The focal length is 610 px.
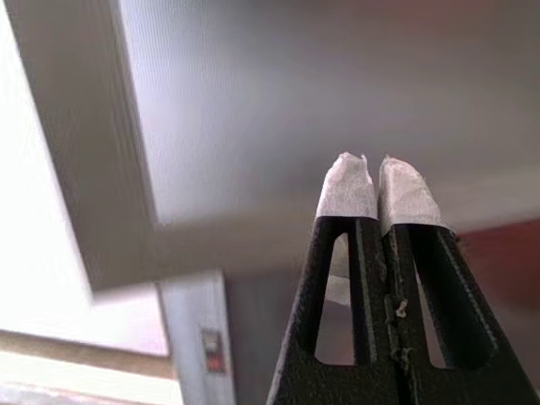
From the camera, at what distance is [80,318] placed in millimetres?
1127

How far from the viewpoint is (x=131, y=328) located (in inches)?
43.90

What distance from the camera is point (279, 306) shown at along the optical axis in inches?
25.46

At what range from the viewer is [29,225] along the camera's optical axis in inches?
38.96

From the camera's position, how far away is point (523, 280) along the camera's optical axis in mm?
543

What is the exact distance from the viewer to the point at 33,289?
1100mm

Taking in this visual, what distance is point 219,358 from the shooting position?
2.393 ft

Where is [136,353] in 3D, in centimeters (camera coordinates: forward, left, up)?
(116.0, 24.8, -28.4)

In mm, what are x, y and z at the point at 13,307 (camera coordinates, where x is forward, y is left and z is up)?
(1147, 466, -193)

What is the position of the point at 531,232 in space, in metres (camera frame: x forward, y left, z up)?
(0.513, -0.229, -0.026)

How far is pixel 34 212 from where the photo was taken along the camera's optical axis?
38.23 inches

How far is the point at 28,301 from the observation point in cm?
112.4
